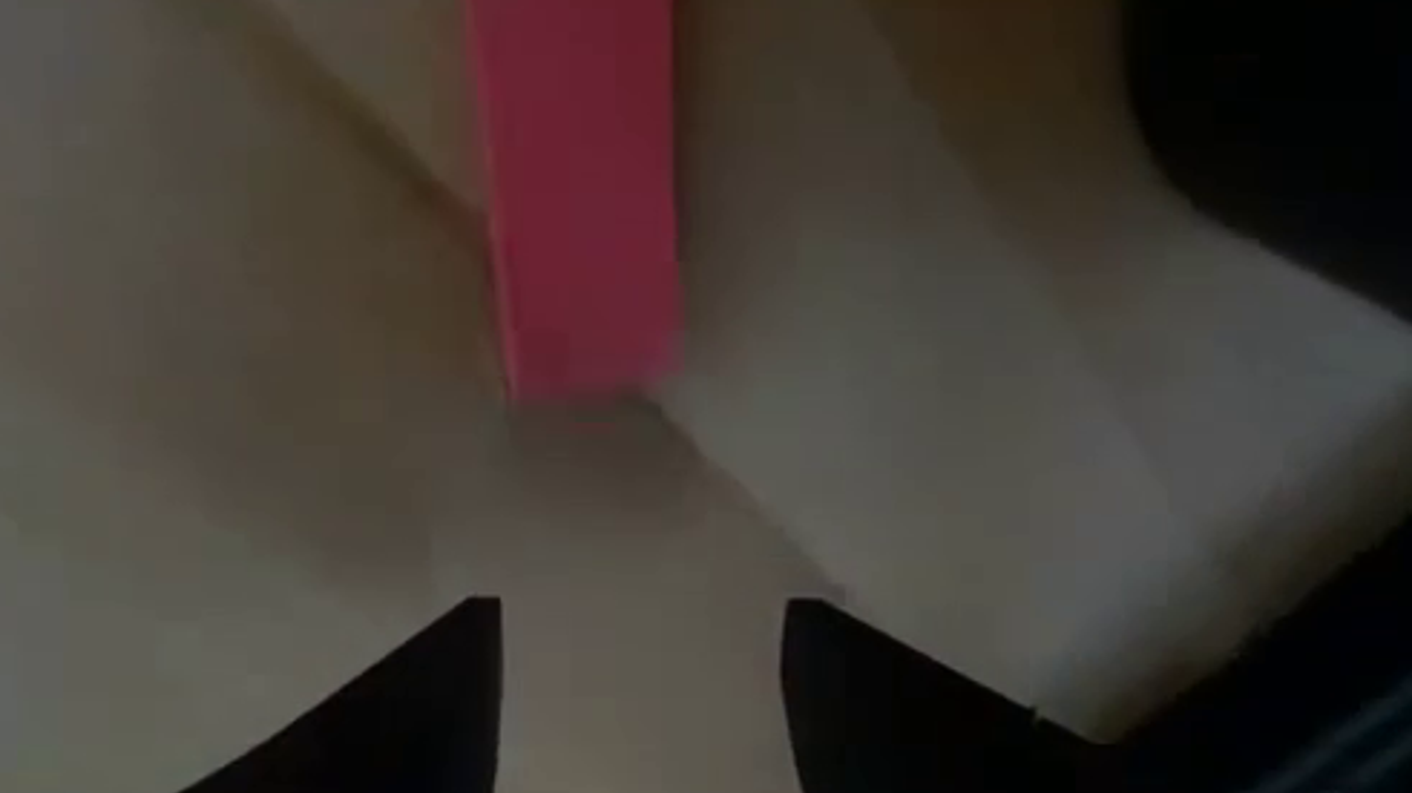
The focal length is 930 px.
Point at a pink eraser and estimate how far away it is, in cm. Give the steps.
Position in the image: (573, 18)
Edge pixels: (490, 181), (671, 176)
Span in pixels = √((671 - 490)² + (181 - 176)²) = 181 px
Actual span ≈ 1.9 cm
Distance = focal length · actual span / span in pixels = 930 · 1.9 / 181 = 9.8 cm
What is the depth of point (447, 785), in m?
0.077
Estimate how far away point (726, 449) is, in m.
0.122
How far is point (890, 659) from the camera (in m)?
0.086
